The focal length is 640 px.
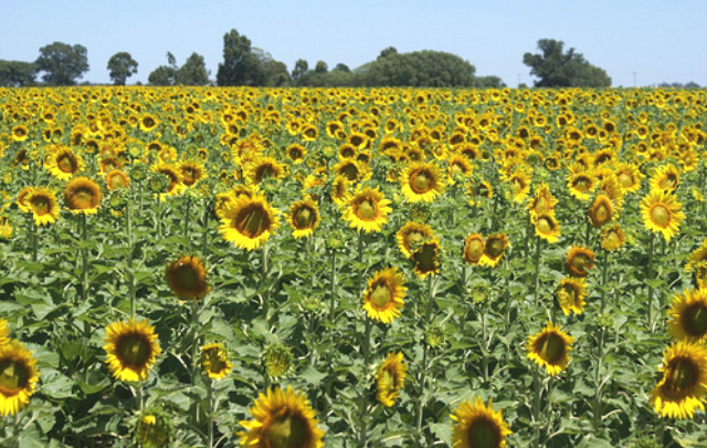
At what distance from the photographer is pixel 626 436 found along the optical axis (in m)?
4.72

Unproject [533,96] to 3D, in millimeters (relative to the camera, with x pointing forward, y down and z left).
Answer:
(23125, -4613, -6519)

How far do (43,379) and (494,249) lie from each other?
3.62m

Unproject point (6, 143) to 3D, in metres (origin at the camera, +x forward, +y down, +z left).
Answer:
(12.79, -1.62, 6.98)

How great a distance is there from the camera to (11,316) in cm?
464

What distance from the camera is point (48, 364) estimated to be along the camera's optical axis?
4.35m

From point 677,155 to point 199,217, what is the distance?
8.44 meters

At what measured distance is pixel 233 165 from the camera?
37.8ft

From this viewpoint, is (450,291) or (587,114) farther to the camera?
(587,114)

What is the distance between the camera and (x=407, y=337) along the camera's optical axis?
482cm

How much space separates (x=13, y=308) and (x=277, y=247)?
2.79 m

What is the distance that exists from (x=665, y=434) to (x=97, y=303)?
14.9 ft

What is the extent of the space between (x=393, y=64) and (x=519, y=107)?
48065 mm

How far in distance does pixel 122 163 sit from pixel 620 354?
697cm

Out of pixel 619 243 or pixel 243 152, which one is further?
pixel 243 152

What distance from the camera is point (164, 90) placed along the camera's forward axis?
27.1m

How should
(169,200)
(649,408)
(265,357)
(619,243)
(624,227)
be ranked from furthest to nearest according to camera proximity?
(169,200), (624,227), (619,243), (649,408), (265,357)

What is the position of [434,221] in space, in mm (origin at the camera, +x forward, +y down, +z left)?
(8148, -28, -1039)

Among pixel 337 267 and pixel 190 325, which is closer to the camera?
pixel 190 325

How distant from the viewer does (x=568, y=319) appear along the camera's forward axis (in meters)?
5.84

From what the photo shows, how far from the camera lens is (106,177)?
7.42m

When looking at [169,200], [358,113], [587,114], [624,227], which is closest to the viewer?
[624,227]

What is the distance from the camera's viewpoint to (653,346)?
5.25 metres
